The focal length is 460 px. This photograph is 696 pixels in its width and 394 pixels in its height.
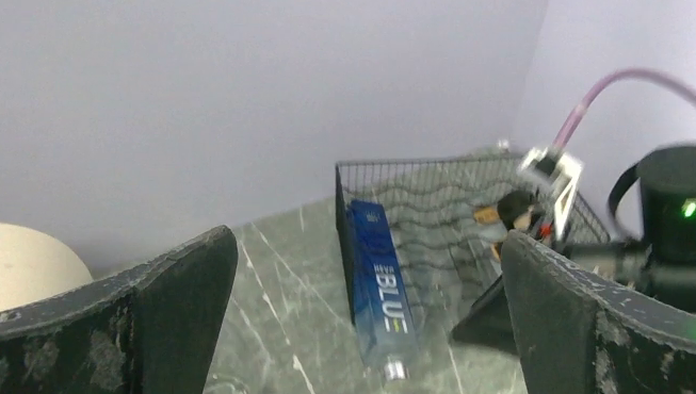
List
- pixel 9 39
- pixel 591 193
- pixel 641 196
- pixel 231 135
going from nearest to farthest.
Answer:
pixel 641 196, pixel 9 39, pixel 231 135, pixel 591 193

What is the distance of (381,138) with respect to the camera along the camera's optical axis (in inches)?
34.13

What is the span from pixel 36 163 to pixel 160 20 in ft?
0.794

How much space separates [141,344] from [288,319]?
2.000 ft

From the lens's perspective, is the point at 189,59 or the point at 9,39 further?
the point at 189,59

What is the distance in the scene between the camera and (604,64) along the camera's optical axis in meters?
0.782

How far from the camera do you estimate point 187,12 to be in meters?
0.583

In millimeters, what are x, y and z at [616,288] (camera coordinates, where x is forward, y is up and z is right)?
(92, -19, 56)

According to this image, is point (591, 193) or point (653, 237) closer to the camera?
point (653, 237)

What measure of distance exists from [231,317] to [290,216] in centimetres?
22.1

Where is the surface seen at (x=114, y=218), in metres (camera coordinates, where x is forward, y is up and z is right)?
(0.712, -0.032, -0.344)

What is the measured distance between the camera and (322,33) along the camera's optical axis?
2.239ft

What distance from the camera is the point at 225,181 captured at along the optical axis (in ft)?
2.504

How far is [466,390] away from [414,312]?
0.439 ft

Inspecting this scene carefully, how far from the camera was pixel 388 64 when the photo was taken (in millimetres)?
771

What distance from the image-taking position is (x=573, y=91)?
85.9cm

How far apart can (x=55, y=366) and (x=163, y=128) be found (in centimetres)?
63.8

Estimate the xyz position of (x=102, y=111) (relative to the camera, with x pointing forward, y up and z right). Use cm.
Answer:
(61.0, 11.0, -31.3)

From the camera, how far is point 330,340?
661 mm

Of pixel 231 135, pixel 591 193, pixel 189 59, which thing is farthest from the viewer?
pixel 591 193

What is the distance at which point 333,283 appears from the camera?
0.736 m

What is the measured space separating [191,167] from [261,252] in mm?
179

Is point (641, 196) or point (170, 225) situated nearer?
point (641, 196)
